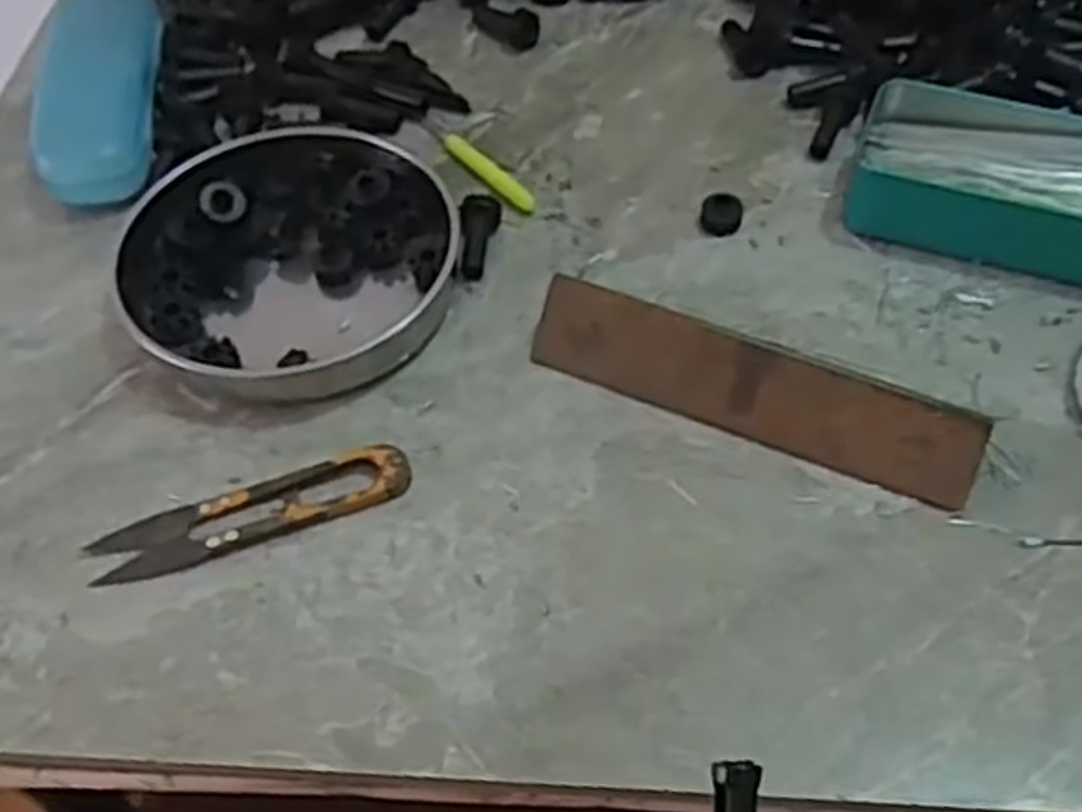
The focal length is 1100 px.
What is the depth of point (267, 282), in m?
0.451
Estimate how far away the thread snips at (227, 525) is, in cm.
40.6
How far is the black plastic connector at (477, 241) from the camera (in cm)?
48.1
